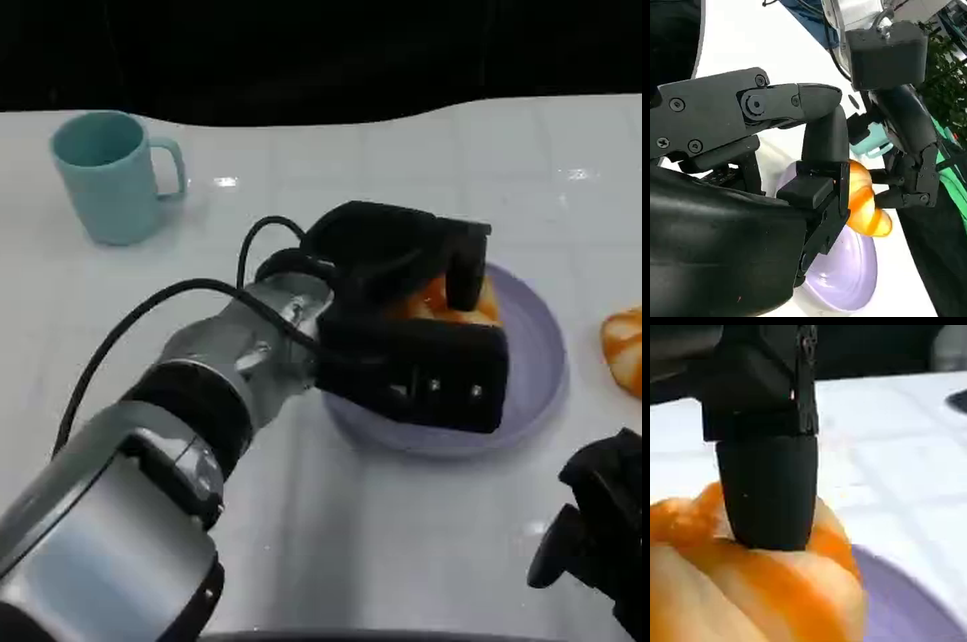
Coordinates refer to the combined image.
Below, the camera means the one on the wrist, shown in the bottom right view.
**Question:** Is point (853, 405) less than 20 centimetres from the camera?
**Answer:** no

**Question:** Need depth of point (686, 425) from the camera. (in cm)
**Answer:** about 43.9 centimetres

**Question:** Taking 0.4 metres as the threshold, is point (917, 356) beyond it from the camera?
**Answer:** yes

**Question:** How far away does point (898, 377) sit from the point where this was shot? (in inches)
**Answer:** about 22.1 inches

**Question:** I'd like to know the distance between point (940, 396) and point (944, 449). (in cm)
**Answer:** about 10.5 centimetres

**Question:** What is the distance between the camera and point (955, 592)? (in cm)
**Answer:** about 29.6 centimetres

